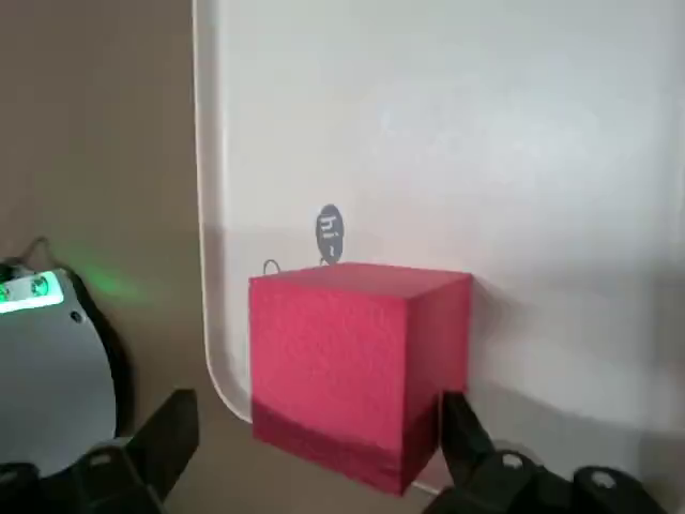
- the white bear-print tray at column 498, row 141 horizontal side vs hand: right
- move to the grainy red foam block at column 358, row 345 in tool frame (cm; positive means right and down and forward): 1.3, -3.0, -2.8
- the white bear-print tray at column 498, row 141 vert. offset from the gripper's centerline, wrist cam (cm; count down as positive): -9.5
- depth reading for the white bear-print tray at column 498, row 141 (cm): 15.4
